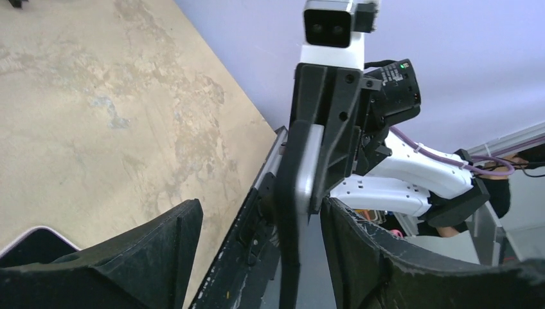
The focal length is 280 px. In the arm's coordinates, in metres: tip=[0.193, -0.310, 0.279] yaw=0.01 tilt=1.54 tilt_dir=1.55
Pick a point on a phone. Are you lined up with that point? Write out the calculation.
Phone: pixel (40, 246)
Spot straight below the gripper: (73, 291)
Error right in the image ~ -0.048 m
Error up in the image ~ 0.029 m
Image right, in the arm's axes = (cos(yaw), sin(yaw)) = (cos(0.01), sin(0.01)) = (1.000, 0.010)
Image up, in the arm's axes = (-sin(yaw), cos(yaw)) = (-0.010, 1.000)
Move = error right * image right + error up * image up = -0.048 * (1.000, 0.010) + 0.029 * (-0.010, 1.000) = (-0.048, 0.029) m
Goal = tip + move = (0.193, -0.310) + (-0.048, 0.029) = (0.145, -0.281) m
Length of the move = sqrt((-0.048)**2 + 0.029**2) = 0.056 m
Lined up (within 0.02 m)? 0.056 >= 0.02, so no
